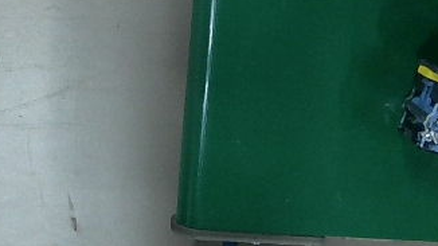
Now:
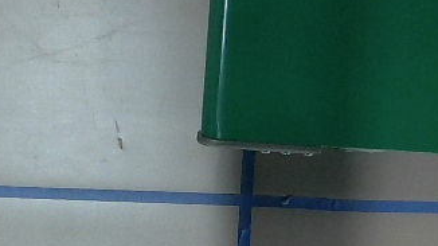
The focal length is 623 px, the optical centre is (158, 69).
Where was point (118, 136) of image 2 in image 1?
[72, 215]
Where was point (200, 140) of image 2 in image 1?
[175, 227]
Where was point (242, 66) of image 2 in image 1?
[228, 137]
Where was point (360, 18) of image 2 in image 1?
[373, 78]
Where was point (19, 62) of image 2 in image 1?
out of view
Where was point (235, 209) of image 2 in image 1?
out of view
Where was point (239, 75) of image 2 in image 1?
[225, 149]
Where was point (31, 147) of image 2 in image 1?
out of view
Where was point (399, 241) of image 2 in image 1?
out of view
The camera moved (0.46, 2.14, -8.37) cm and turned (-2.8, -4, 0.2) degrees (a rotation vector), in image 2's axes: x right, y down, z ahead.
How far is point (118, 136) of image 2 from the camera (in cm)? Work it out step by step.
Match in image 1: (72, 215)
Lens distortion: small
With the camera's turn undone = (72, 215) rotated by (2.8, 4, -0.2) degrees = (117, 183)
Disparity in y = 183 − 136 = 47 px
Pixels from centre = 183 − 69 = 114 px
Depth = (focal length × move down − pixels from centre × move ahead) / disparity = (623 × 2.14 − 114 × (-8.37)) / 47 = (1333.22 − (-954.18)) / 47 = 2287.4 / 47 = 48.7 cm
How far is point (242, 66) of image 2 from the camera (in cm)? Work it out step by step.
Match in image 1: (228, 137)
Lens distortion: small
With the camera's turn undone = (228, 137) rotated by (2.8, 4, -0.2) degrees = (272, 107)
Disparity in y = 107 − 66 = 41 px
Pixels from centre = 107 − 69 = 38 px
Depth = (focal length × move down − pixels from centre × move ahead) / disparity = (623 × 2.14 − 38 × (-8.37)) / 41 = (1333.22 − (-318.06)) / 41 = 1651.28 / 41 = 40.3 cm
